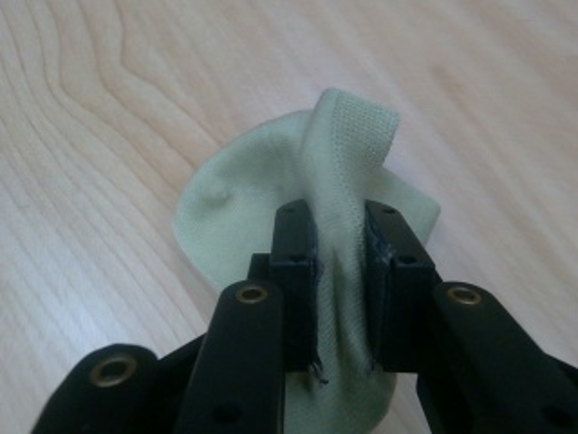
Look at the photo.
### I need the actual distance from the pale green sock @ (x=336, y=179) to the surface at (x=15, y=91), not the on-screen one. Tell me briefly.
Around 14.0 centimeters, point to point.

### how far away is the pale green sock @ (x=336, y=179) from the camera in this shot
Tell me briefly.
Around 9.4 centimeters.

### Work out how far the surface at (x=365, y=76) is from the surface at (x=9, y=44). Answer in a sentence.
It comes to 14.8 centimeters.

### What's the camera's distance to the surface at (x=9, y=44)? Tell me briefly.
Somewhere near 16.2 centimeters.

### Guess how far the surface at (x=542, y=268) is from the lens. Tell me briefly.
13.8 centimeters from the camera.

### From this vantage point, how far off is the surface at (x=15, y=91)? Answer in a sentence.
I'd estimate 15.5 centimeters.

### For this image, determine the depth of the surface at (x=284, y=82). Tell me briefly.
About 16.0 centimeters.

